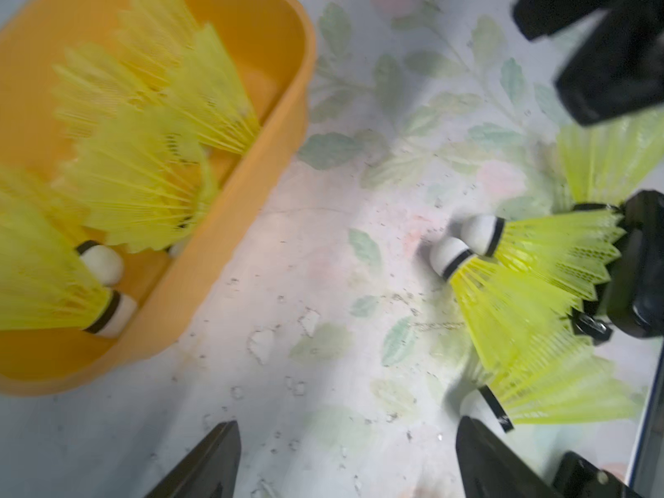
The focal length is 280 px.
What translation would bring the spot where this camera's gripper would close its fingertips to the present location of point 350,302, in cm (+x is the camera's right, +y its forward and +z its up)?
(0.8, 10.3, 2.0)

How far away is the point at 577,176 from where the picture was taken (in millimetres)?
201

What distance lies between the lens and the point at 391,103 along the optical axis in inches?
9.30

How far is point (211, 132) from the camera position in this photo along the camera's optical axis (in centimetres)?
19.0

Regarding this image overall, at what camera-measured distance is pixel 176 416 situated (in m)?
0.178

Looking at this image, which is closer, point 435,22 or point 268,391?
point 268,391

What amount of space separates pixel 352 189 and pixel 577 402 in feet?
0.600

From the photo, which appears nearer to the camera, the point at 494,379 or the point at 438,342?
the point at 494,379

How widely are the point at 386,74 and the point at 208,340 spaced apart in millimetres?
241

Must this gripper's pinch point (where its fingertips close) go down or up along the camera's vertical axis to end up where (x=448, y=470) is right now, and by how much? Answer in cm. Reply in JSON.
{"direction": "down", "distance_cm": 7.6}

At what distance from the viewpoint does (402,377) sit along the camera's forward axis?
18.1cm

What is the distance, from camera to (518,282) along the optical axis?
0.549 feet

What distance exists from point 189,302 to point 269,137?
0.102 meters

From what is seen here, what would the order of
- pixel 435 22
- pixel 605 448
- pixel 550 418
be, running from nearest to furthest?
pixel 550 418 → pixel 605 448 → pixel 435 22

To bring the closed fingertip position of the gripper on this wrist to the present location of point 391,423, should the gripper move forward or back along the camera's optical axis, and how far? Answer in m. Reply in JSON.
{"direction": "forward", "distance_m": 0.082}

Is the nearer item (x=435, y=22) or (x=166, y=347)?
(x=166, y=347)

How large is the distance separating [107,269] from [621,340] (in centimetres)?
34.9

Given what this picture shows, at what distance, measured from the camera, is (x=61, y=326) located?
15.7cm

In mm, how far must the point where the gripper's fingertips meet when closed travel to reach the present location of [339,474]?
106

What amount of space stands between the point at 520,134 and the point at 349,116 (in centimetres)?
14.3

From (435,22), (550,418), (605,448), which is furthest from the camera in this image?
(435,22)

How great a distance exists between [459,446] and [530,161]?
22.2 cm

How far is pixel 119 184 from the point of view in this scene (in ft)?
0.560

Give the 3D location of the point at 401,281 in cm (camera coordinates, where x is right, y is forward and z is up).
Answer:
(5.0, 19.8, -2.2)

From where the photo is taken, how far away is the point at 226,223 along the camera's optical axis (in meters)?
0.158

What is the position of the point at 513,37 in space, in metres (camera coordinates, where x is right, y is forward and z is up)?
(0.164, 0.253, 0.177)

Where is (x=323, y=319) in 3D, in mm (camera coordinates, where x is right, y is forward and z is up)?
(-5, 192, -47)
